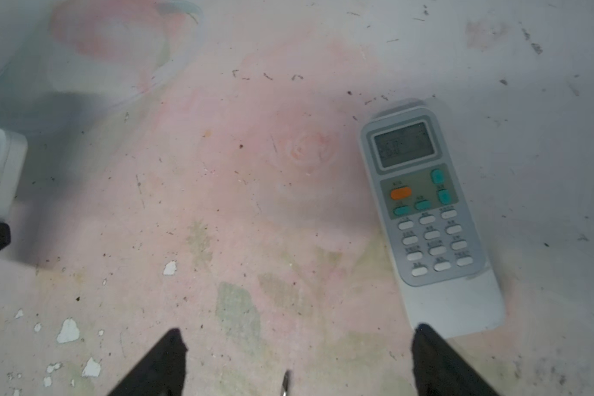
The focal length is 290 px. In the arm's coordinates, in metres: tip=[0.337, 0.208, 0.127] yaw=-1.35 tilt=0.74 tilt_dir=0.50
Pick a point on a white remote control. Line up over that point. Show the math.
White remote control: pixel (447, 280)
Where the gripper would land: (332, 293)
Error right in the picture ≈ 0.071 m
Error up in the picture ≈ 0.011 m
Picture right, in the arm's axes = (cos(yaw), sin(yaw)) = (cos(-1.35), sin(-1.35)) = (0.219, -0.976)
Picture up, in the arm's axes = (-sin(yaw), cos(yaw)) = (0.976, 0.219)
Move = error right × picture right + error up × picture up = 0.071 × (0.219, -0.976) + 0.011 × (0.976, 0.219) = (0.026, -0.067) m
New position = tip + move = (0.337, 0.208) + (0.026, -0.067) = (0.363, 0.141) m
Length of the move = √(0.026² + (-0.067)²) = 0.072 m
Lined up before the move (within 0.02 m)? 0.072 ≥ 0.02, so no
